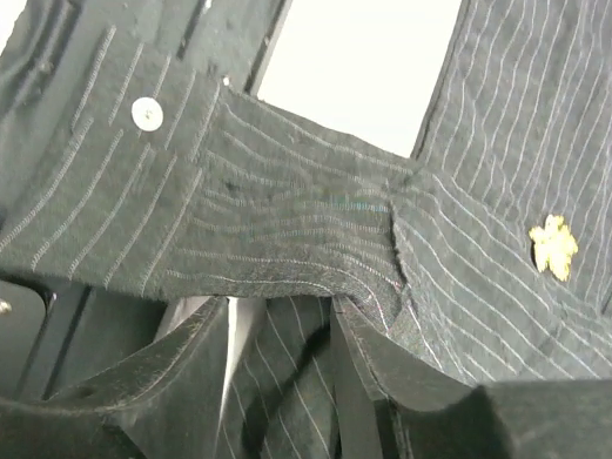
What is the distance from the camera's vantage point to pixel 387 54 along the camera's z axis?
0.241m

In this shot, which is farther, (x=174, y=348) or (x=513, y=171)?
(x=513, y=171)

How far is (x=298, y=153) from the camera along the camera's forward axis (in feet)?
0.698

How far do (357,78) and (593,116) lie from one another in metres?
0.183

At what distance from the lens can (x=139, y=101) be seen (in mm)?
186

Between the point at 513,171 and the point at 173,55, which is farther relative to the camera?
the point at 513,171

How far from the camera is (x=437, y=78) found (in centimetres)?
25.5

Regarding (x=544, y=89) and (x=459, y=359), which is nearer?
(x=459, y=359)

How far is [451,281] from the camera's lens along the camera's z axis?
0.247 meters

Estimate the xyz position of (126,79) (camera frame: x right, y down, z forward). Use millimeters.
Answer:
(-72, -60, 185)

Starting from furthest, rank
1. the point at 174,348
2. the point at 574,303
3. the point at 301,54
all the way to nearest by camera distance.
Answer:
the point at 574,303, the point at 301,54, the point at 174,348

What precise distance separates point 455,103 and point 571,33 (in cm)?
11.0

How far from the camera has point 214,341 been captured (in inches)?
4.62

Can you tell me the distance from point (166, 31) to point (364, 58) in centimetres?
9.7

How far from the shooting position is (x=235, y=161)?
20.2 cm

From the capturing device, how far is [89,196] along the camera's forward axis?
0.168m

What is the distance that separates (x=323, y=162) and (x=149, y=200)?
0.267ft

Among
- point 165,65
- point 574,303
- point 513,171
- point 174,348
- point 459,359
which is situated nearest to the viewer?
point 174,348

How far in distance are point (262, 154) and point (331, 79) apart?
55mm

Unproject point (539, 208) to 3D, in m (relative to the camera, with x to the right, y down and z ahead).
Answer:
(0.147, -0.013, 0.292)

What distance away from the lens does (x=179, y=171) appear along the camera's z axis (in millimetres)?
188

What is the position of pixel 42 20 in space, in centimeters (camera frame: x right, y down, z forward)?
(-9.8, -7.8, 17.1)

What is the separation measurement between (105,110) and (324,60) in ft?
0.344
